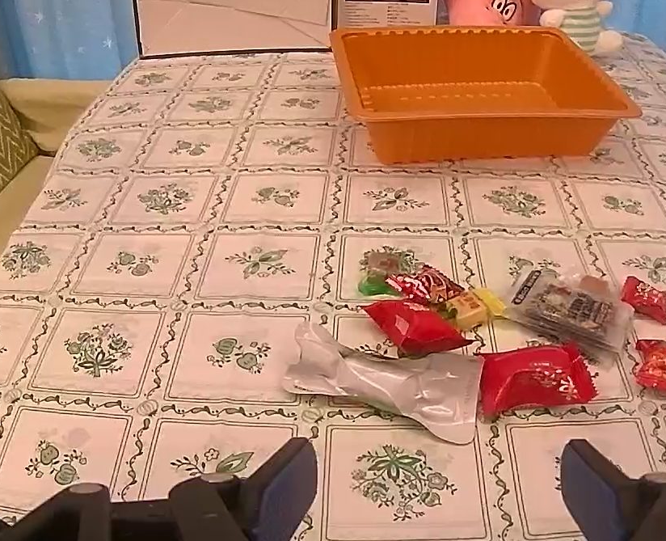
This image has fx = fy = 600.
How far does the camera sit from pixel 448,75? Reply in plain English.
It's 660 millimeters away.
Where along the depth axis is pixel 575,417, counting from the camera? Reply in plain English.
The depth is 328 millimeters.
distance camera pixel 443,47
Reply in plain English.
Depth: 640 millimeters.
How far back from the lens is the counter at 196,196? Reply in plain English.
Around 520 millimeters.
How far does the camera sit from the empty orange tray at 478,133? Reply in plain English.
511 millimeters or so.
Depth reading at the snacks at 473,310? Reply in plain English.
That's 383 millimeters.
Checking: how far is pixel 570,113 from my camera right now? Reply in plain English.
Roughly 493 millimeters.
